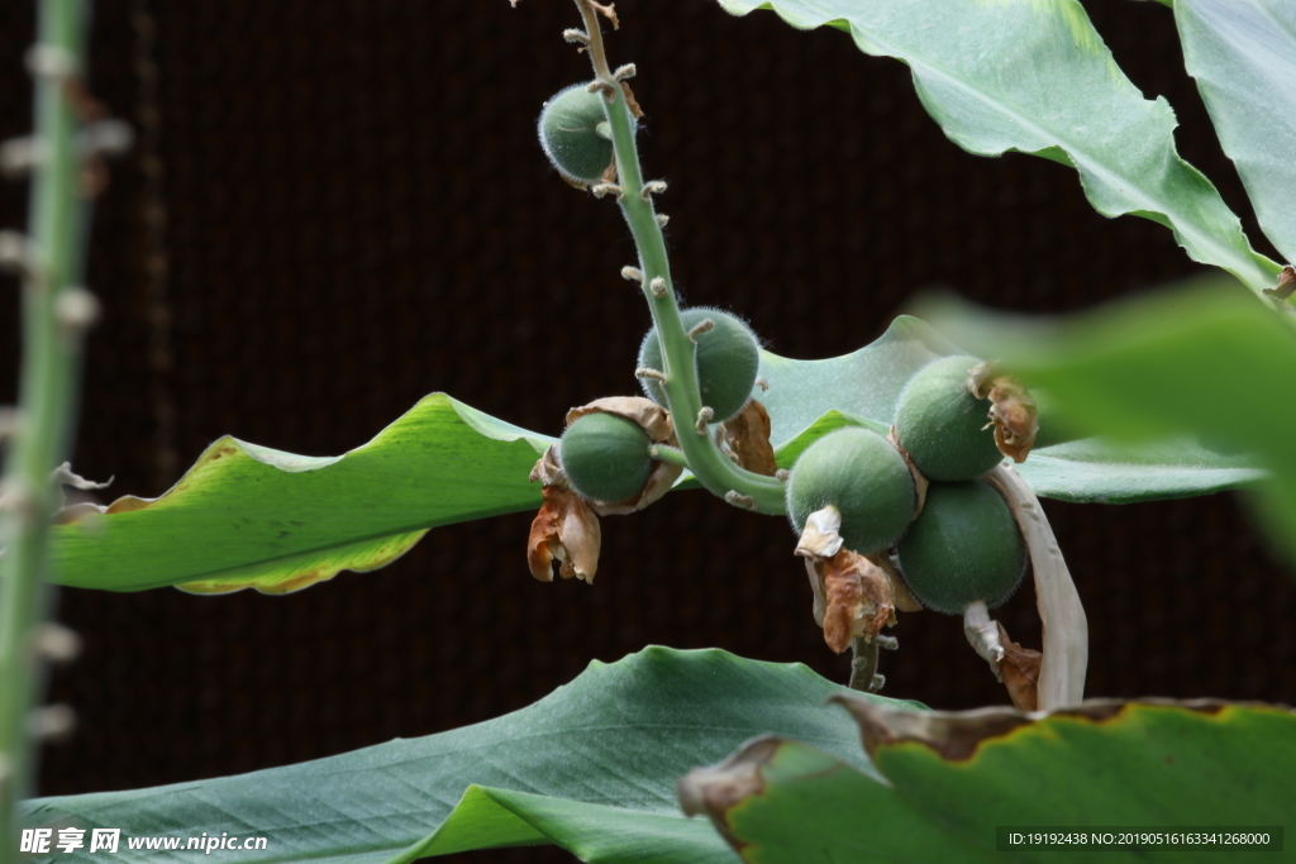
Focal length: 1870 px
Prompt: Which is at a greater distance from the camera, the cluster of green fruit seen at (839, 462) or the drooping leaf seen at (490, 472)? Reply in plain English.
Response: I think the drooping leaf.

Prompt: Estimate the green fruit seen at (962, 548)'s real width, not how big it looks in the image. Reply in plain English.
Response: That'd be about 19 millimetres.

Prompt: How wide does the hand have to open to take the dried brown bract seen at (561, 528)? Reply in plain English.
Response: I'd estimate 11 millimetres.

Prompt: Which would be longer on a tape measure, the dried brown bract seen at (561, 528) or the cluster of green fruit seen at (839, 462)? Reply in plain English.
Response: The cluster of green fruit, I'd say.

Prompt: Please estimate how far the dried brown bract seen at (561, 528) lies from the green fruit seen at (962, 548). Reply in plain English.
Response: Roughly 65 millimetres.

